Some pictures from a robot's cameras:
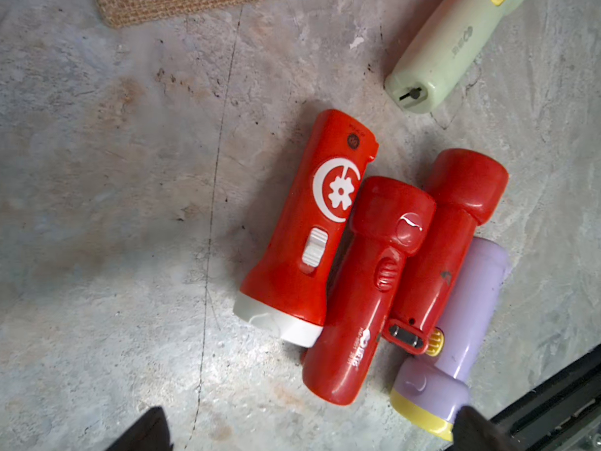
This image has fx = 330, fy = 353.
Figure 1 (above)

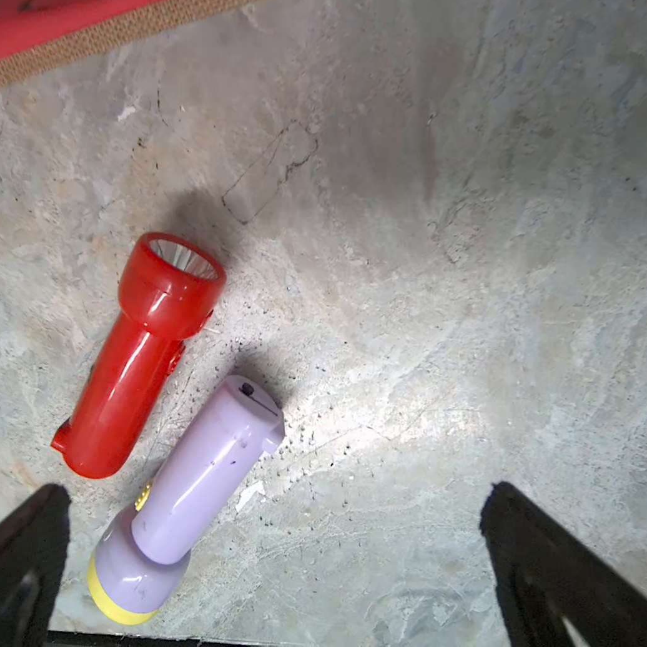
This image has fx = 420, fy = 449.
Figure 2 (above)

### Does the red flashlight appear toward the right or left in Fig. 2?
left

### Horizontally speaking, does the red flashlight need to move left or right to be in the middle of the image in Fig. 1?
left

